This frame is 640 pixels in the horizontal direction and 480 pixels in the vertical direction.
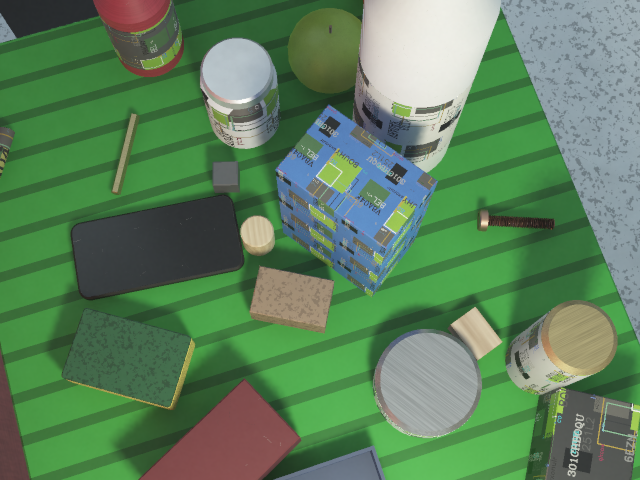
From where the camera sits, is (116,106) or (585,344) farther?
(116,106)

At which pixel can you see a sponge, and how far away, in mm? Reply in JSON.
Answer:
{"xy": [129, 358], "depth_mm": 730}

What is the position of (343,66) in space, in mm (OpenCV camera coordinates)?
(20, -146, 772)

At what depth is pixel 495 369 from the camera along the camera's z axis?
0.762 meters

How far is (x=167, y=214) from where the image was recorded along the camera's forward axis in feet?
2.583

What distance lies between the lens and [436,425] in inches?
28.14

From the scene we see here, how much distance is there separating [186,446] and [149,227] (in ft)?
0.643

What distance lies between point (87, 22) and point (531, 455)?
0.545 m

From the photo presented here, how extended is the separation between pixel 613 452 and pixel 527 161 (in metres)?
0.265

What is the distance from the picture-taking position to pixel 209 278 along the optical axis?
0.781 meters

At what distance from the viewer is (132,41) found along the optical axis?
2.509 ft

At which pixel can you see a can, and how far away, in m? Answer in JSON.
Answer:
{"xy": [562, 347], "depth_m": 0.632}

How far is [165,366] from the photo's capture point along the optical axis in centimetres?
72.8

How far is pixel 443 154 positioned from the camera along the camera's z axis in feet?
2.615

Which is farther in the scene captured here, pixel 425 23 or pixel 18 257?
pixel 18 257

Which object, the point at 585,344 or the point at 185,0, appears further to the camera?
the point at 185,0

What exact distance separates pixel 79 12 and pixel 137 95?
0.593 metres

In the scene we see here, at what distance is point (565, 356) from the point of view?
630 millimetres

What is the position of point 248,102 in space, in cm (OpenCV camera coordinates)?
(-5.6, -10.8, 72.1)
